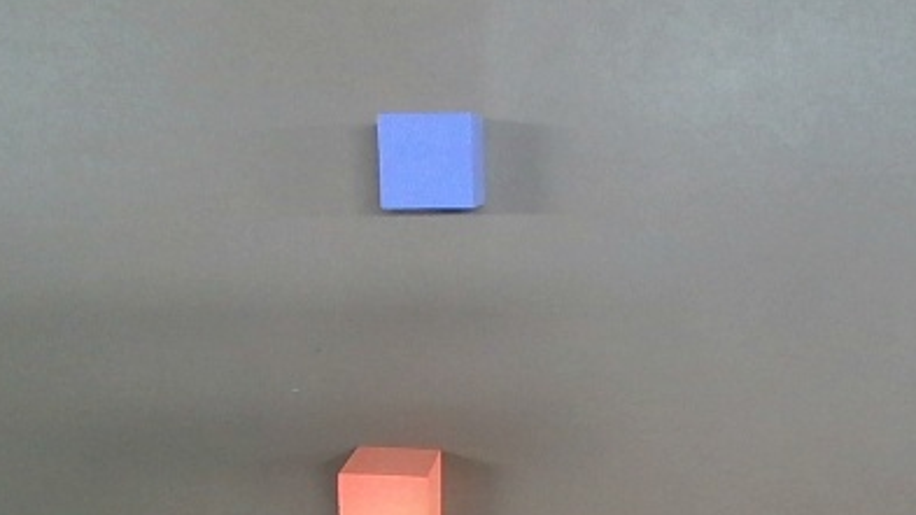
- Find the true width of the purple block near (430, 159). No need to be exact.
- About 7 centimeters across.
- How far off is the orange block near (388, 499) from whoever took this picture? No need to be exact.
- Roughly 62 centimeters.
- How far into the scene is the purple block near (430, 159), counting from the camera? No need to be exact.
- Approximately 57 centimeters.
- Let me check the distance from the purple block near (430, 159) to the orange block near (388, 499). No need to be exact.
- I get 23 centimeters.
